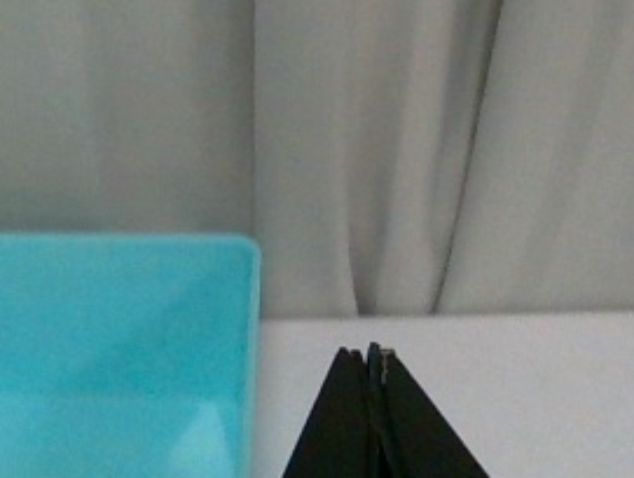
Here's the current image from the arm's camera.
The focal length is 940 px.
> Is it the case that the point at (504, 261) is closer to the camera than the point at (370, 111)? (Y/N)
N
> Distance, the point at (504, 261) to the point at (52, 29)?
approx. 276 millimetres
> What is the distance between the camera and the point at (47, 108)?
approx. 433 millimetres
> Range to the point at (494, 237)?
approx. 518 millimetres
